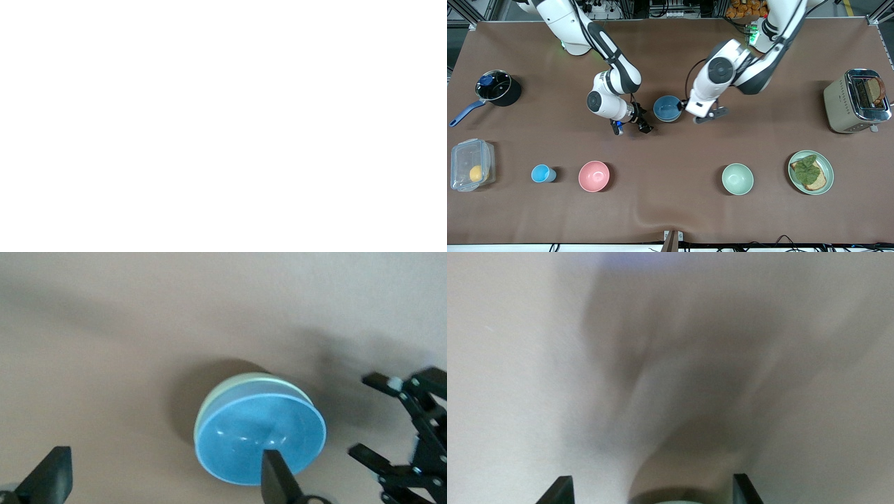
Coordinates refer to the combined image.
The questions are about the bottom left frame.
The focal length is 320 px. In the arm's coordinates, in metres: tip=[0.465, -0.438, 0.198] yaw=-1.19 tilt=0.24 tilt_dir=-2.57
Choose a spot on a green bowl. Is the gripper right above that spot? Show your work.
Green bowl: at (211, 400)
Where the gripper would land: (168, 340)
Offset right in the picture ≈ 0.043 m
Offset up in the picture ≈ -0.048 m
Picture right, in the arm's axes = (cos(yaw), sin(yaw)) = (cos(-1.19), sin(-1.19)) = (0.372, -0.928)
Picture up, in the arm's axes = (-sin(yaw), cos(yaw)) = (0.928, 0.372)
Move = offset right · picture right + offset up · picture up = 0.043 · (0.372, -0.928) + (-0.048) · (0.928, 0.372) = (-0.029, -0.058) m
Target = tip + move = (0.465, -0.438) + (-0.029, -0.058) = (0.436, -0.496) m
Length of the move = √((-0.029)² + (-0.058)²) = 0.065 m
Lined up (within 0.02 m)? 0.065 ≥ 0.02, so no
